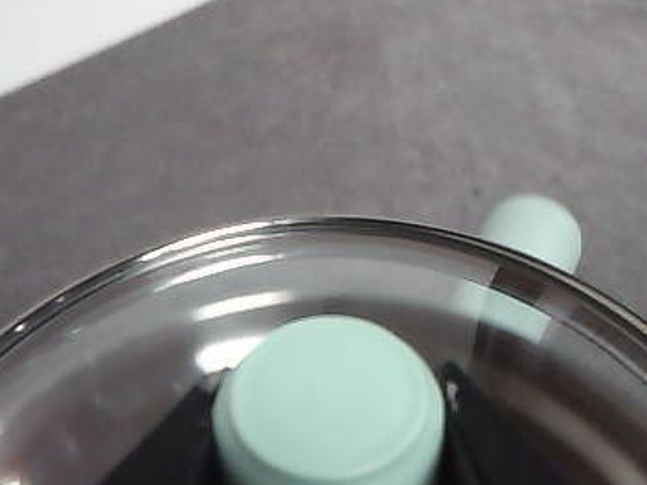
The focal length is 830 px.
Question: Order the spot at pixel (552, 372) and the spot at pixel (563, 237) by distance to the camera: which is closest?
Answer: The spot at pixel (552, 372).

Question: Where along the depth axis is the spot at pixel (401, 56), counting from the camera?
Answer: 57.6 cm.

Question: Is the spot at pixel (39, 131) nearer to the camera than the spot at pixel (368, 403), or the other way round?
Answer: The spot at pixel (368, 403).

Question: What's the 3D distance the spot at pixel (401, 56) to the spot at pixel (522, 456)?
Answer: 50.6 cm.

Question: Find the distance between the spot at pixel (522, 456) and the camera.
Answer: 9.4 cm.

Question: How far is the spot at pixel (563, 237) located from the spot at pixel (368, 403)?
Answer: 16.1 cm.

